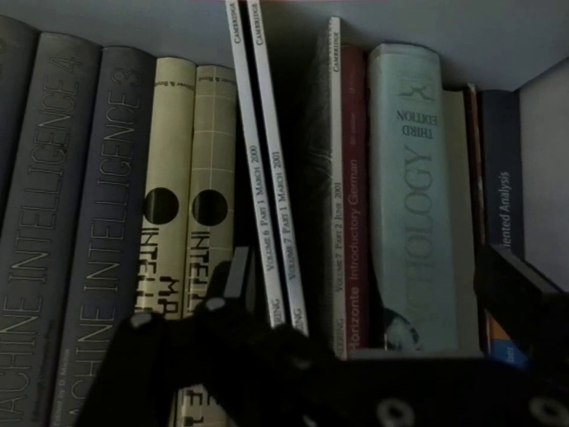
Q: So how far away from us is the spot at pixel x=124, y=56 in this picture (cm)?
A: ~26.3 centimetres.
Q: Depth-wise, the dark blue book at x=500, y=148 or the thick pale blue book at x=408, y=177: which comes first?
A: The thick pale blue book.
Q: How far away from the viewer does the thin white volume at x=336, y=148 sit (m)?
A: ~0.201 metres.
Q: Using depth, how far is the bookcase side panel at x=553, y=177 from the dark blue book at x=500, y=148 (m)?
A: ~0.037 metres.
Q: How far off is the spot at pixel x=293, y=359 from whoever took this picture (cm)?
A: ~8.8 centimetres.
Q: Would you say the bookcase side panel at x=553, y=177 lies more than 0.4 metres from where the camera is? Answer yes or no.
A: No.
